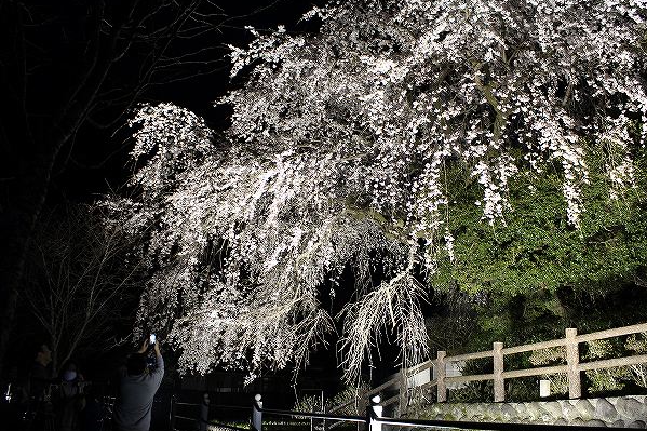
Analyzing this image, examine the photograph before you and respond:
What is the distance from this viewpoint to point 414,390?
11.6 m

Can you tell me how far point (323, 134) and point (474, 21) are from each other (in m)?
3.64

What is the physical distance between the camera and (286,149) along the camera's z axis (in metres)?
10.4

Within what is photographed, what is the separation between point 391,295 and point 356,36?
15.1 ft

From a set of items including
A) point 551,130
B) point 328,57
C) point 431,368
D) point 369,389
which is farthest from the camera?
point 431,368

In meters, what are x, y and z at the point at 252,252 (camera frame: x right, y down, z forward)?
(-1.35, 0.70, 11.16)

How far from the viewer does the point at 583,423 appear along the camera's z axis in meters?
7.62

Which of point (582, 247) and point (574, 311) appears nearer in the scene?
point (582, 247)

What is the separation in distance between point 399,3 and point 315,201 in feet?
12.2

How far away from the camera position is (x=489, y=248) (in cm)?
989

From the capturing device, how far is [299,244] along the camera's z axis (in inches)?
414

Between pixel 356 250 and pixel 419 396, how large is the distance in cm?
328

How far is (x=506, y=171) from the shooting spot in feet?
30.6

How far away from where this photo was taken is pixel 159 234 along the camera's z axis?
11.0 meters

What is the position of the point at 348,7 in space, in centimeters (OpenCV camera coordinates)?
(45, -377, 1066)

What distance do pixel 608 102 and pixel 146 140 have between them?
8.31 meters

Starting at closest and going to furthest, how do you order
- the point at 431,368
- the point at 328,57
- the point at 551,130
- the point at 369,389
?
the point at 551,130 → the point at 328,57 → the point at 369,389 → the point at 431,368

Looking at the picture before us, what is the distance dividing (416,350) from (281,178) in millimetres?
3620

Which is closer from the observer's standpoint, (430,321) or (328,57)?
(328,57)

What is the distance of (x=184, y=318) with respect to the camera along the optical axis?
36.9ft

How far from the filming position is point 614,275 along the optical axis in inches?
384

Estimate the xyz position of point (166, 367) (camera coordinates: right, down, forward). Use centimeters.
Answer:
(-542, 527, 2040)

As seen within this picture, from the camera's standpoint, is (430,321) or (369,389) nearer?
(369,389)
